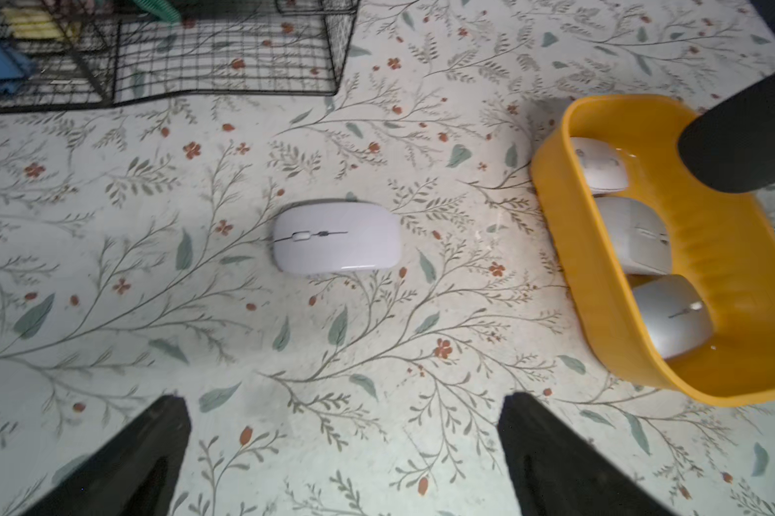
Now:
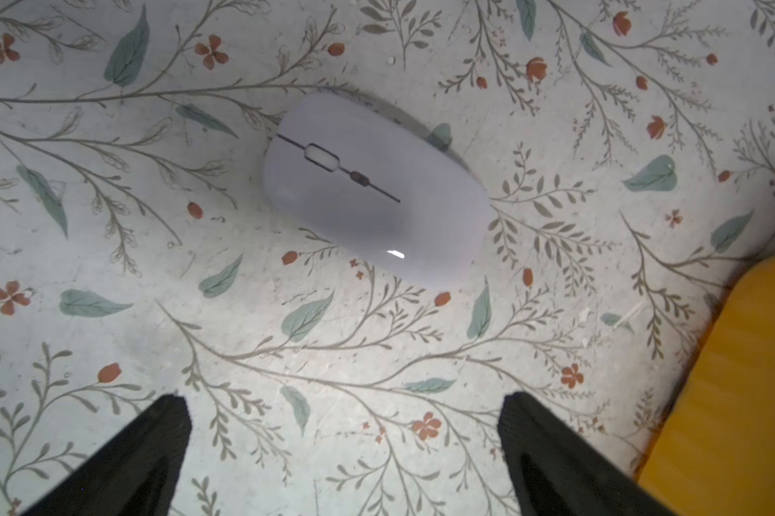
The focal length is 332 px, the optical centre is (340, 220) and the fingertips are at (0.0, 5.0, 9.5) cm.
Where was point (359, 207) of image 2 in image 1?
[331, 247]
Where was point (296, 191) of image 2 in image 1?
[298, 261]
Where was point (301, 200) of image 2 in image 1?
[302, 263]
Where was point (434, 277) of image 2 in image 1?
[391, 263]
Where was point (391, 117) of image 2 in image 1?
[323, 202]
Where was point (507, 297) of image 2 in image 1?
[433, 250]
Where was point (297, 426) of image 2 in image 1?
[372, 397]
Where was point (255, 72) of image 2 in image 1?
[249, 224]
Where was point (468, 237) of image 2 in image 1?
[392, 233]
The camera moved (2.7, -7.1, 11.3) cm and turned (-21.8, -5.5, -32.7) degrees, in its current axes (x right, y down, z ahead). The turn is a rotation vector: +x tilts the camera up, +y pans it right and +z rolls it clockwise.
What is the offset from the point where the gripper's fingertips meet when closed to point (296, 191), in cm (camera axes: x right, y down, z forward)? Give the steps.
Same point in image 1: (298, 261)
Lens distortion: small, but non-square pixels can throw off triangulation
Estimated depth: about 14.3 cm
Right of the camera = (x - centre x) * depth / focal length = (296 - 340) * 14.3 / 332 = -1.9 cm
Down from the camera = (y - centre y) * depth / focal length = (191 - 220) * 14.3 / 332 = -1.2 cm
From the fingertips = (right, down, depth) - fingertips = (-1.9, -1.2, 14.3) - (0.0, 5.0, 9.5) = (-1.9, -6.2, 4.8) cm
Would closing now pinch that exact spot? no
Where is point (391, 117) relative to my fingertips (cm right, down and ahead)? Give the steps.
Same point in image 1: (323, 202)
Lens distortion: small, but non-square pixels can throw off triangulation
Estimated depth: about 16.5 cm
Right of the camera: about 2.5 cm
Down from the camera: about -4.8 cm
From the fingertips = (right, down, depth) - fingertips = (2.5, -4.8, 16.5) - (0.0, 5.0, 9.5) = (2.5, -9.8, 7.0) cm
Would closing now pinch that exact spot? no
